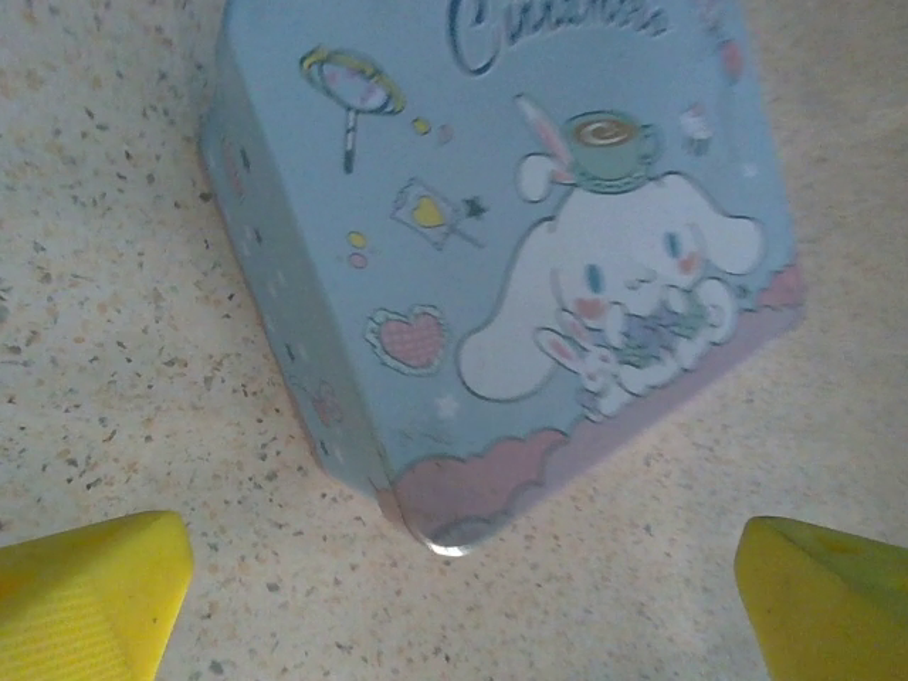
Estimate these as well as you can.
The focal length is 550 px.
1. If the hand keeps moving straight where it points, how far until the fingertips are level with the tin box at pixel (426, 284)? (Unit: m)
0.047 m.
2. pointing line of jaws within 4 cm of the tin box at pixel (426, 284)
Yes.
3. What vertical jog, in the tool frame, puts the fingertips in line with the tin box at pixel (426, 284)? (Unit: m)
Up: 0.028 m.
